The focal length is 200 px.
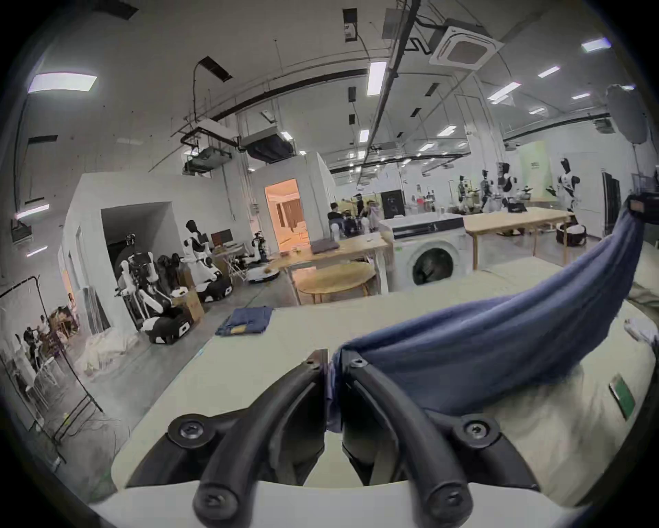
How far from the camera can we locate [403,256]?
4.297 feet

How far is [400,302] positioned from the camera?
83.6cm

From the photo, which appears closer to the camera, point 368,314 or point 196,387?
point 196,387

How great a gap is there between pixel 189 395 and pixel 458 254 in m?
1.703

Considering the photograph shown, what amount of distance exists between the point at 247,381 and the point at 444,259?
1.409 m

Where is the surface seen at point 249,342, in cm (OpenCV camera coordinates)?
(-33.7, 32.8, 73.7)

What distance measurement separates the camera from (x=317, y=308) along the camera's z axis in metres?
0.949

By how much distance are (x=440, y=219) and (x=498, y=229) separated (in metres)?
0.510

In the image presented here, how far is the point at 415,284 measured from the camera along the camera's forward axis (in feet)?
4.506

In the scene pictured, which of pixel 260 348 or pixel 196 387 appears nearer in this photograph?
pixel 196 387

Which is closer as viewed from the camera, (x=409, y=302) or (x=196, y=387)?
(x=196, y=387)

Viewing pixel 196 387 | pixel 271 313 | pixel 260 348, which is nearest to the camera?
pixel 196 387

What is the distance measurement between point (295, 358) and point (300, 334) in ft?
0.485

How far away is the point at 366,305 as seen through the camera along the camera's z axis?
0.879m

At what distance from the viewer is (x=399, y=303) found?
83.3 centimetres

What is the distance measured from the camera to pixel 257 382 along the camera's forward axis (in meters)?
0.513

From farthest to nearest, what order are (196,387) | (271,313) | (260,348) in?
(271,313), (260,348), (196,387)

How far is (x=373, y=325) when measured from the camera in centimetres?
71.8

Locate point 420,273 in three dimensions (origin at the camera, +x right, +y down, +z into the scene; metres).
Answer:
(0.676, 0.064, 1.352)

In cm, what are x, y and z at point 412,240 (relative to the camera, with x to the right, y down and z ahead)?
(56.6, -16.6, 126.6)

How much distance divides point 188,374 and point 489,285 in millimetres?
1369

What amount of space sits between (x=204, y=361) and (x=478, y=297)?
3.891ft

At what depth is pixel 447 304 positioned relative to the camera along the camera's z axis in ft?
2.344
